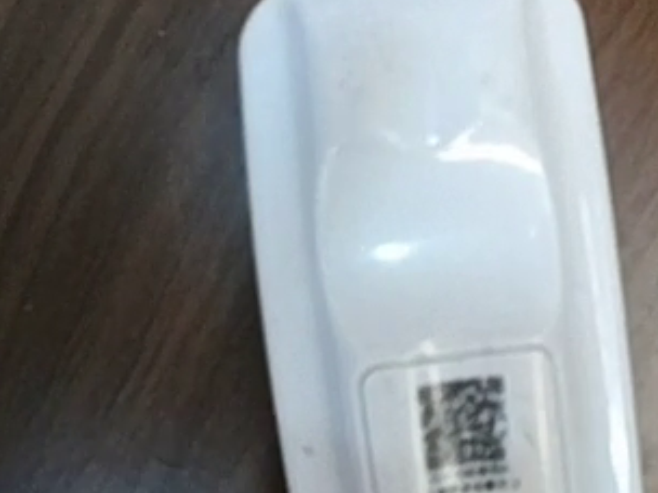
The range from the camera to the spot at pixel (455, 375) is 0.086 metres.
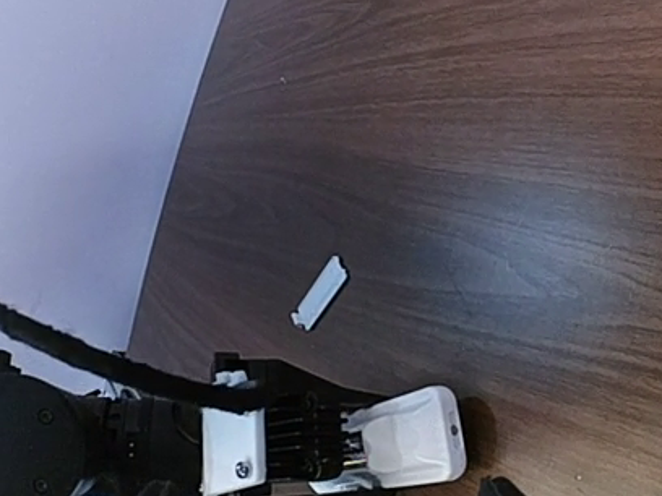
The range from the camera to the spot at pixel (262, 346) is 0.455 metres.
